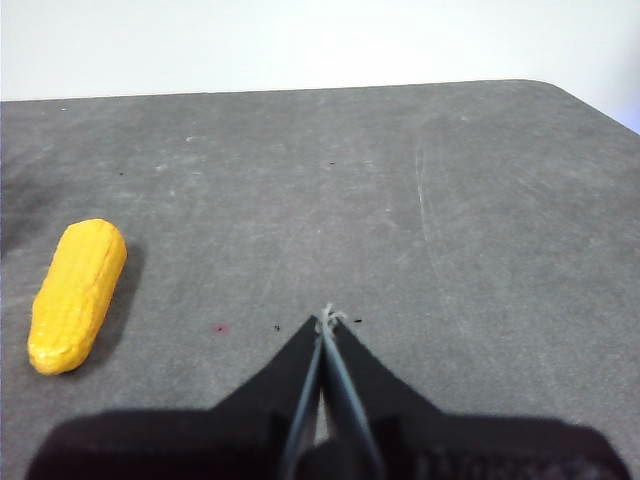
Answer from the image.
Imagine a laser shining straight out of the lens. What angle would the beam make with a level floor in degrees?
35°
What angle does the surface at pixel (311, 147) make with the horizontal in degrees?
0°
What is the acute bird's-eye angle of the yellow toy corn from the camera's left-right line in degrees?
81°
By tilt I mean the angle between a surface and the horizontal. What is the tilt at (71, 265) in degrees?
3°
